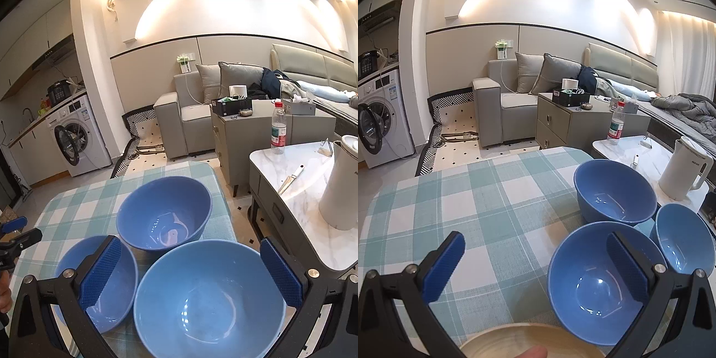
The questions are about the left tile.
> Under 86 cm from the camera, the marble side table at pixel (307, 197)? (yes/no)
Yes
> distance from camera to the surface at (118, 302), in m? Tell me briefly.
The surface at (118, 302) lies at roughly 0.214 m from the camera.
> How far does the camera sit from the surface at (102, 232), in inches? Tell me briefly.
The distance from the camera to the surface at (102, 232) is 14.7 in.
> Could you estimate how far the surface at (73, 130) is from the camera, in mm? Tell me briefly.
Along the camera's viewing axis, the surface at (73, 130) is 1471 mm out.
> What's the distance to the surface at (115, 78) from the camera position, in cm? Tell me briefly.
The camera sees the surface at (115, 78) at a depth of 170.6 cm.
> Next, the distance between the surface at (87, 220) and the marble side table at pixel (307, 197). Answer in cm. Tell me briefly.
Straight-line distance, the surface at (87, 220) to the marble side table at pixel (307, 197): 66.5 cm.
